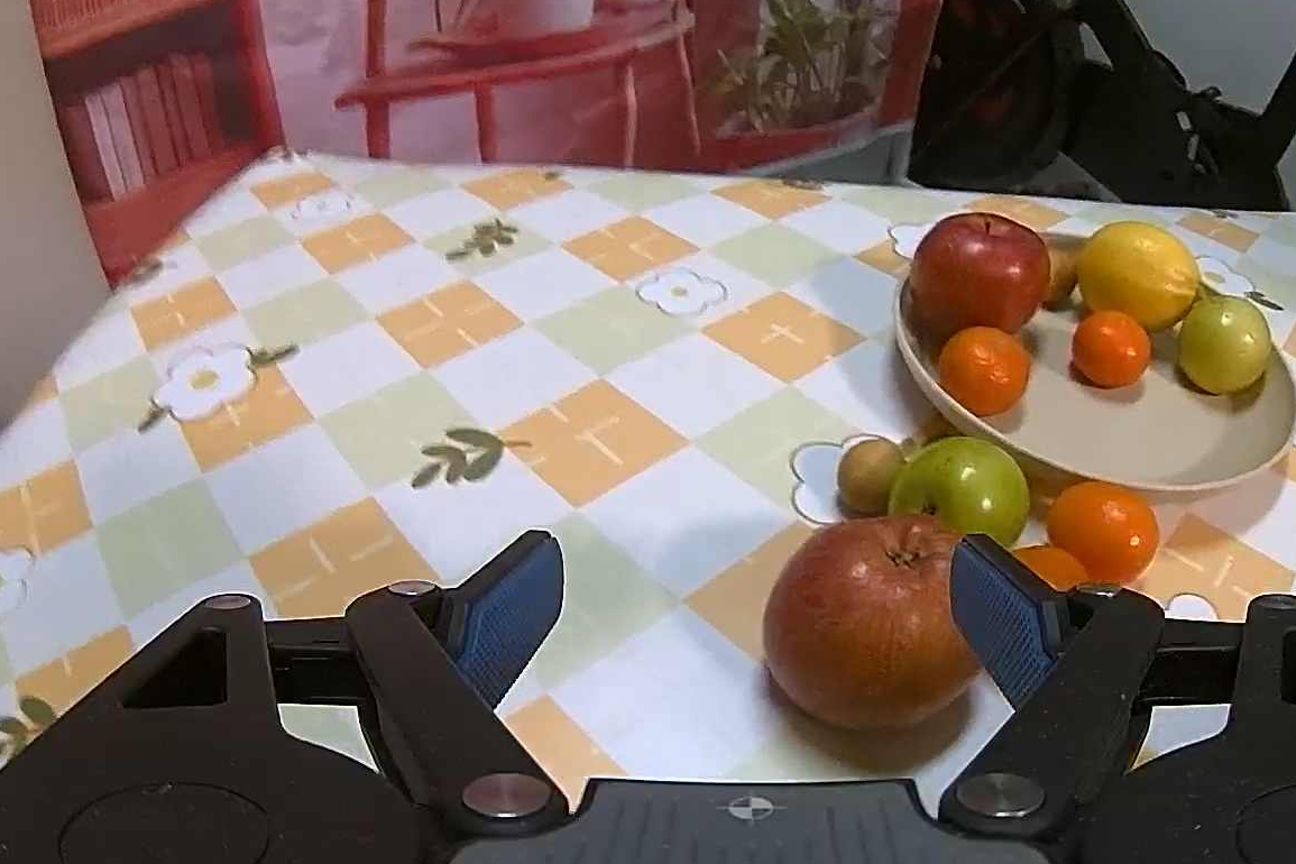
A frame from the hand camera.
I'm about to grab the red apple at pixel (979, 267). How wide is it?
about 6.3 cm

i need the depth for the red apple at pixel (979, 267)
about 33.7 cm

